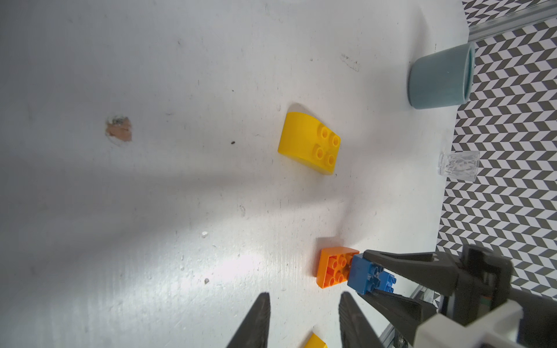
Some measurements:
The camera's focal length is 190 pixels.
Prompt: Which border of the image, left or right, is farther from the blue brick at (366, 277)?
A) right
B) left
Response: B) left

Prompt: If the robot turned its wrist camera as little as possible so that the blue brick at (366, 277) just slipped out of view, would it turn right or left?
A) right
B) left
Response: B) left

